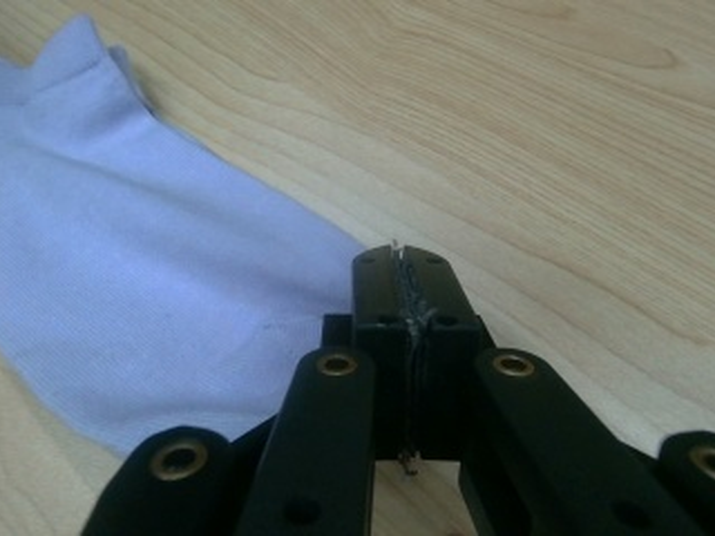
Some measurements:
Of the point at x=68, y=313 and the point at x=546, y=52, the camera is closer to the point at x=68, y=313.
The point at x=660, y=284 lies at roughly 138 millimetres from the camera.
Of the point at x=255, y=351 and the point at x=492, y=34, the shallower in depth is the point at x=255, y=351.
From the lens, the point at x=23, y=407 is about 128 millimetres away.
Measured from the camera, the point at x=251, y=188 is 152 millimetres away.
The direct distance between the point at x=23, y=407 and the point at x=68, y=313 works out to 29 millimetres.
